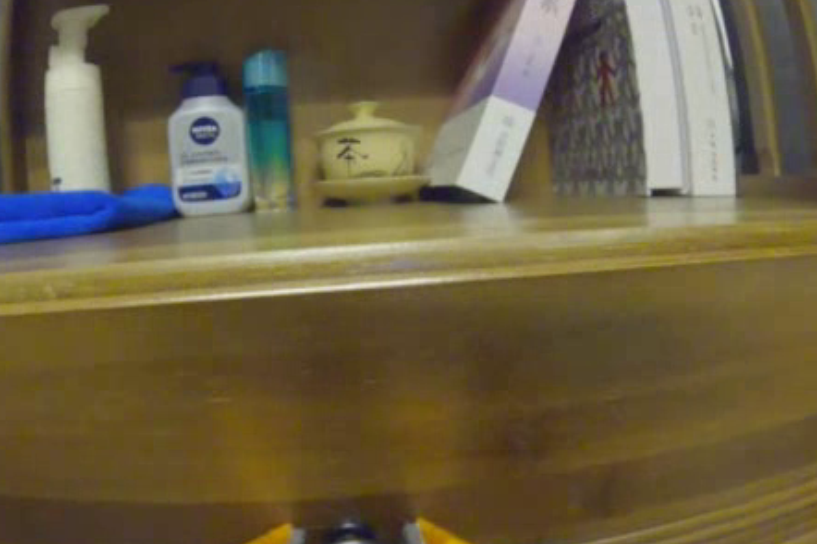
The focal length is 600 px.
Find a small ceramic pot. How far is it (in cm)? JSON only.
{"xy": [368, 145], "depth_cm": 39.5}
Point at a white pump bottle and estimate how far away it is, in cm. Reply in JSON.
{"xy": [73, 80], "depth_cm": 37.6}
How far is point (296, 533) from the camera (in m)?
0.132
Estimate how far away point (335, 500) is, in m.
0.134
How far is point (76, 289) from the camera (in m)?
0.126
